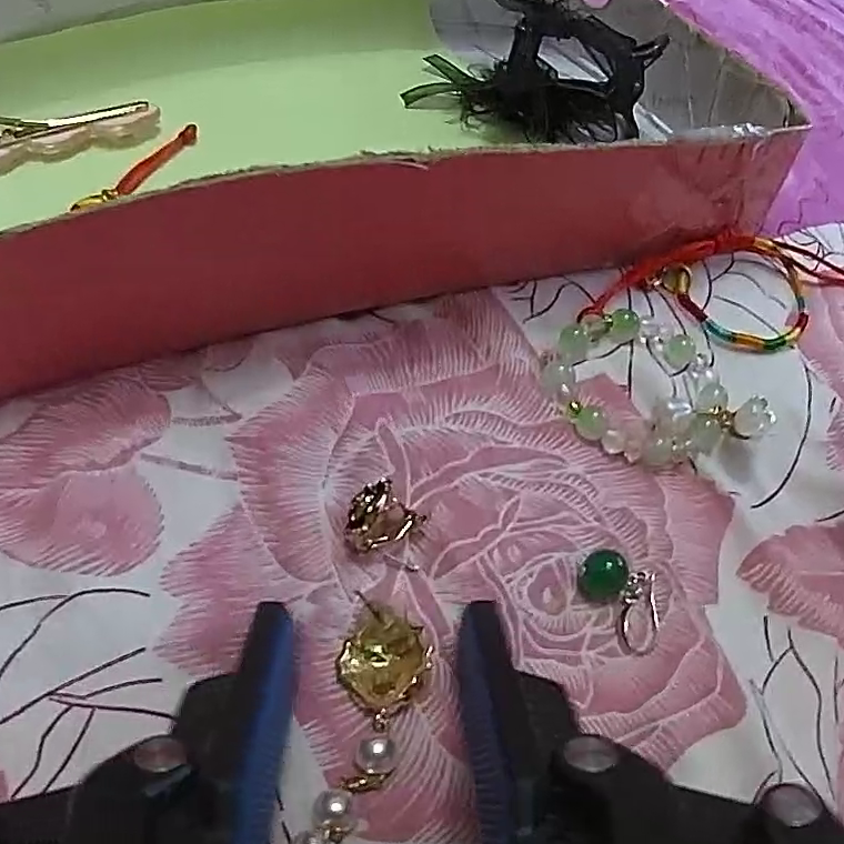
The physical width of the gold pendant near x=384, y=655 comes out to 0.015 meters.
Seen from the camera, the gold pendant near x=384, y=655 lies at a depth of 0.118 meters.
